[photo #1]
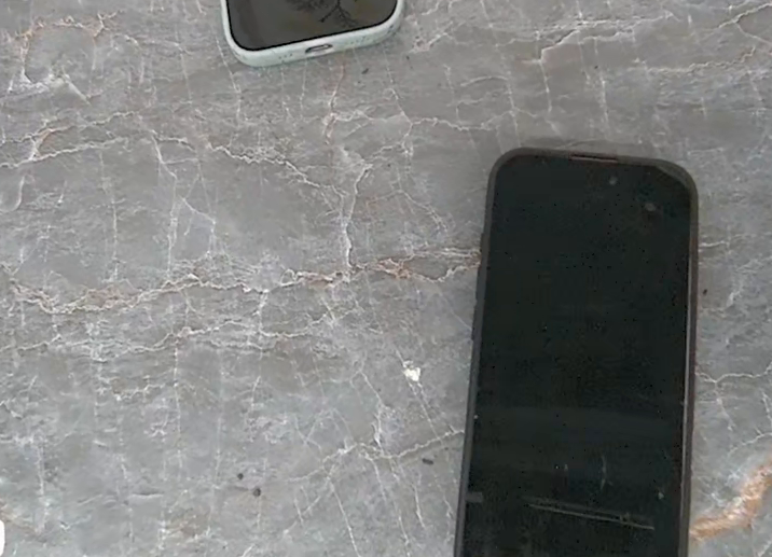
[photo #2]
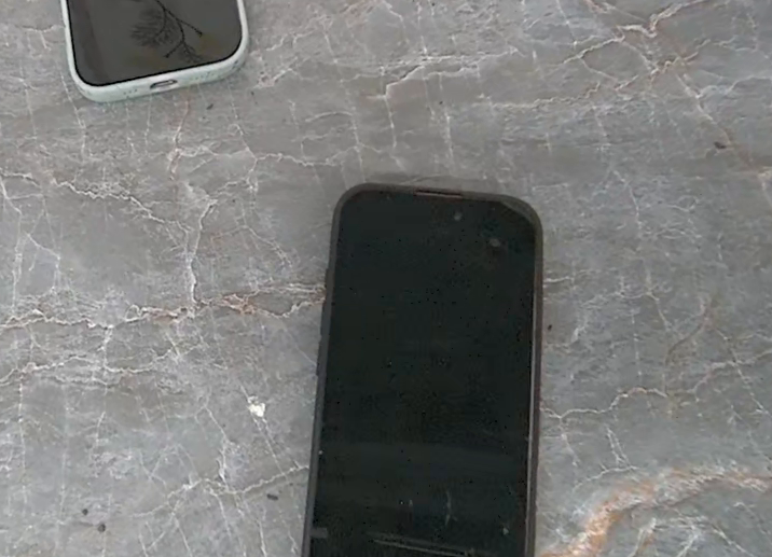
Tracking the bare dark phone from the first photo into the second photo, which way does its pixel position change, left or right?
Left.

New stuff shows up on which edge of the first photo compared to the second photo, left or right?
Left.

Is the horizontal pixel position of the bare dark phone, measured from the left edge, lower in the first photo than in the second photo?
No.

